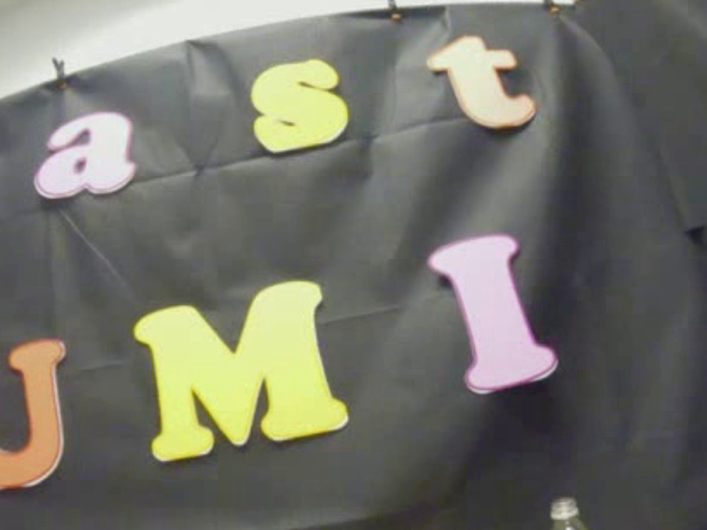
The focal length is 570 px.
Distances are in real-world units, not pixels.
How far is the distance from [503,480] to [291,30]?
1203mm

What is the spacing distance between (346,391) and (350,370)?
0.040m

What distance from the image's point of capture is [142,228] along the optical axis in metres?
1.022

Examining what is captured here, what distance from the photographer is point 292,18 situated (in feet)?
4.371

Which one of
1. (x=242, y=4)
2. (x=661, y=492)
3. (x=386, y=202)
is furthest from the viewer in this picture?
(x=242, y=4)

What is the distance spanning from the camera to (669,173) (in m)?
1.025

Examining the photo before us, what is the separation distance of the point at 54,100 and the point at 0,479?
0.959m

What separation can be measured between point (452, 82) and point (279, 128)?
15.44 inches

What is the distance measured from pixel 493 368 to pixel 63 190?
36.73 inches

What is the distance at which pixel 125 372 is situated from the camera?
3.013ft

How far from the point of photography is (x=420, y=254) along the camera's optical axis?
3.274 feet

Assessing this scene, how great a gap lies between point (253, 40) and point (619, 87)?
0.854 m

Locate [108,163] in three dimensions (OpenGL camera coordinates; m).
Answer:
(-0.507, 0.262, -1.070)

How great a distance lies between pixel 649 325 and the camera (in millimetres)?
917

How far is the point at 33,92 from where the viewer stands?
45.29 inches

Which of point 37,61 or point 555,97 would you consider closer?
point 555,97

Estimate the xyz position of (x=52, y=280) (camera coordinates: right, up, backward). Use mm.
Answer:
(-591, -10, -983)

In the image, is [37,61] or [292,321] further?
[37,61]

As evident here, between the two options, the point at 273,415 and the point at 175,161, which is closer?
the point at 273,415

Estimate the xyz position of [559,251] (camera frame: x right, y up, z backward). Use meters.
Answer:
(0.378, 0.040, -0.982)

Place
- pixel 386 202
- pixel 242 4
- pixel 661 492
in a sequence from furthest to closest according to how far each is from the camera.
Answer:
pixel 242 4, pixel 386 202, pixel 661 492

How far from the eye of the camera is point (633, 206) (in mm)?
1019

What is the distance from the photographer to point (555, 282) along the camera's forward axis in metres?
0.960
